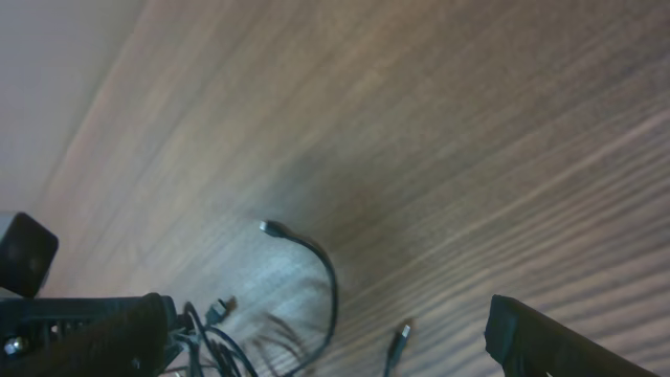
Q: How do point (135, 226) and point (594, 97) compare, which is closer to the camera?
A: point (594, 97)
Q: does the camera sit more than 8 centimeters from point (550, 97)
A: yes
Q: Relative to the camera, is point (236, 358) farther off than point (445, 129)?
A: yes
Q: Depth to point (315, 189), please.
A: 26.8 centimeters
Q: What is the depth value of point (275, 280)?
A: 28.2 centimeters
